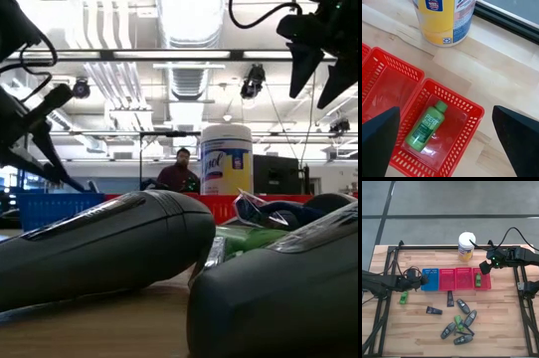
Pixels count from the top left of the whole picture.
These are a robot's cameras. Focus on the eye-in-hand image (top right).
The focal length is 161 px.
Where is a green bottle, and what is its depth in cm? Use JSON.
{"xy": [426, 126], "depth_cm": 28.7}
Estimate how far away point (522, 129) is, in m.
0.078
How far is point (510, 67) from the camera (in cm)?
32.7
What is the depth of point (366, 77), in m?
0.311
